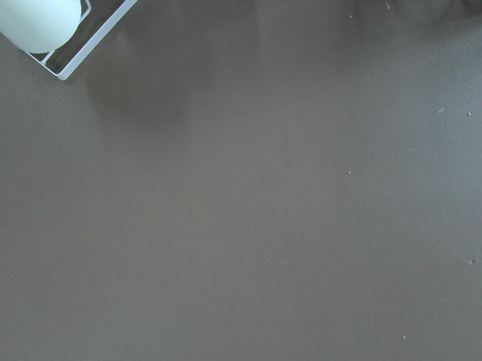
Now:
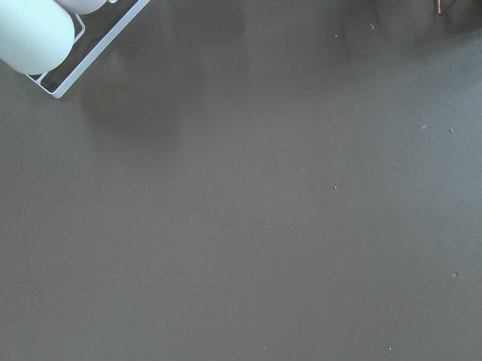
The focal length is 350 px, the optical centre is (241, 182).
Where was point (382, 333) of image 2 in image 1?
[396, 321]
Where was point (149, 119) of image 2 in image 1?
[157, 102]
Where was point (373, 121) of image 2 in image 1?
[389, 104]
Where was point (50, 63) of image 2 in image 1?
[55, 40]
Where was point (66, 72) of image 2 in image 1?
[72, 53]
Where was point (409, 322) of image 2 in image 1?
[424, 310]
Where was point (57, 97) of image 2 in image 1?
[62, 79]
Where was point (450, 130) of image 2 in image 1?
[468, 114]
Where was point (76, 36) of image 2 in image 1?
[82, 15]
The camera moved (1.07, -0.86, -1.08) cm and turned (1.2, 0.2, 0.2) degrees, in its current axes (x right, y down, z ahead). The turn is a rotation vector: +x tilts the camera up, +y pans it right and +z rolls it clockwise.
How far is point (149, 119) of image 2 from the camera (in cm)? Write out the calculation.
Same point in image 1: (157, 102)
Lens distortion: small
Without the rotation = (157, 102) rotated by (-1.2, -0.2, -0.2) degrees = (156, 110)
Shift in y = 110 - 119 = -9 px, too small to triangulate
Depth ≈ 40.7 cm
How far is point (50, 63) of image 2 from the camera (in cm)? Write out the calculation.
Same point in image 1: (55, 40)
Lens distortion: small
Without the rotation = (55, 40) rotated by (-1.2, -0.2, -0.2) degrees = (54, 49)
Shift in y = 49 - 63 = -14 px
Pixels from centre = 49 - 182 = -133 px
Depth = (focal length × move down - pixels from centre × move ahead) / shift = (350 × (-0.86) - (-133) × (-1.08)) / (-14) = (-301 - 143.64) / (-14) = -444.64 / (-14) = 31.8 cm
